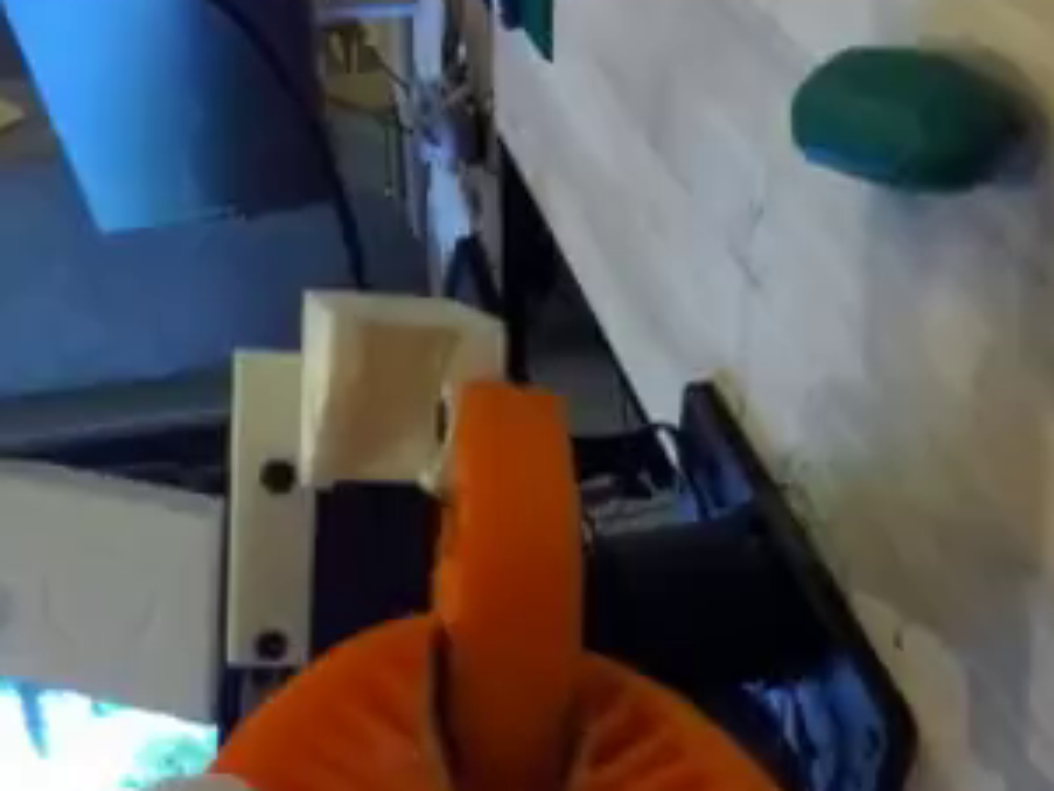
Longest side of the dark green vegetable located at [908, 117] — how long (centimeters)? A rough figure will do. 6 centimeters
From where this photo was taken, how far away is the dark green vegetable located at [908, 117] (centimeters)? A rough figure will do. 30 centimeters
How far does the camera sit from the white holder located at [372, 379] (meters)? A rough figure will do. 0.28 meters
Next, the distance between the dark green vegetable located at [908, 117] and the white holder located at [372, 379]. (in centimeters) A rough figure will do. 14 centimeters
